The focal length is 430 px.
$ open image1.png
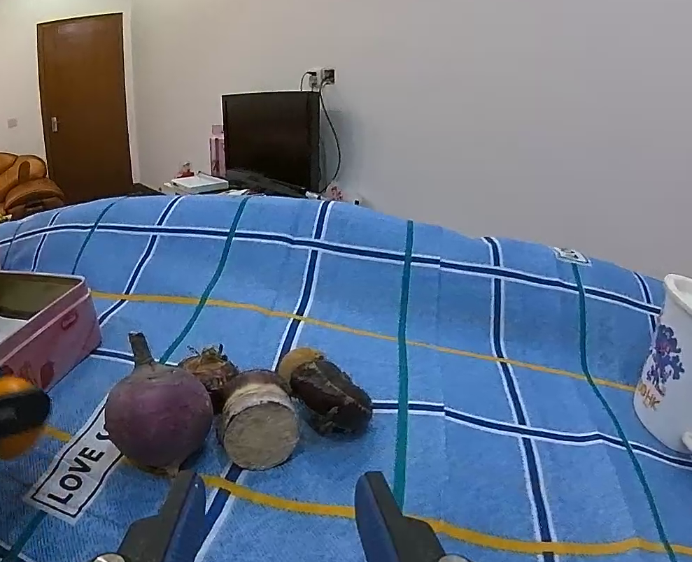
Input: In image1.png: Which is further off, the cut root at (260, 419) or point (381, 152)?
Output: point (381, 152)
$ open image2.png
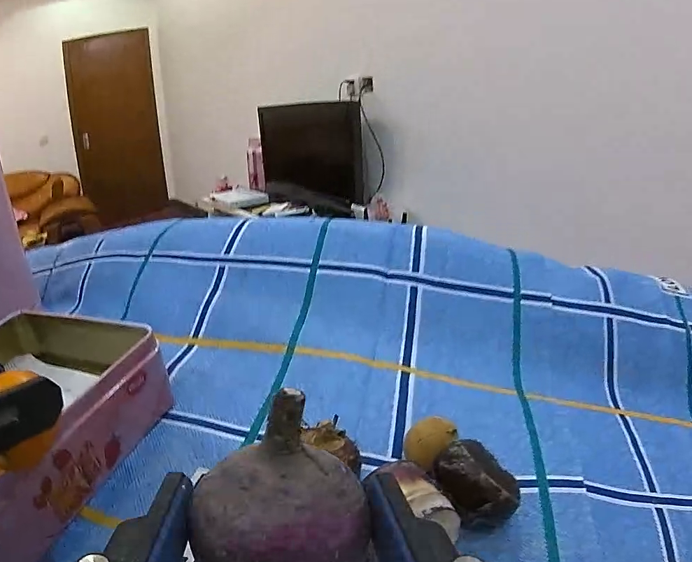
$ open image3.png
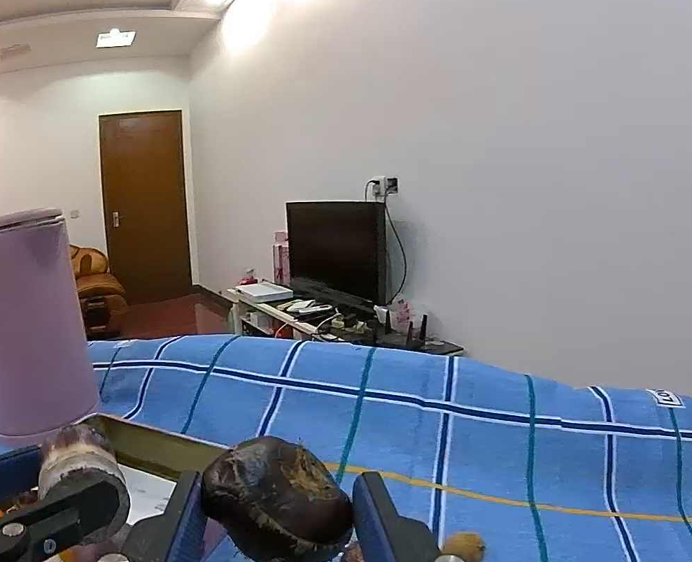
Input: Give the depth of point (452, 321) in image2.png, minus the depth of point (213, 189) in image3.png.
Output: -3.440 metres
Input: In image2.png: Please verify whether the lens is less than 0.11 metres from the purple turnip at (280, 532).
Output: yes
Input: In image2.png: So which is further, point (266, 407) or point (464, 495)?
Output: point (266, 407)
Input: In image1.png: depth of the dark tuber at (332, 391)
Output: 0.198 metres
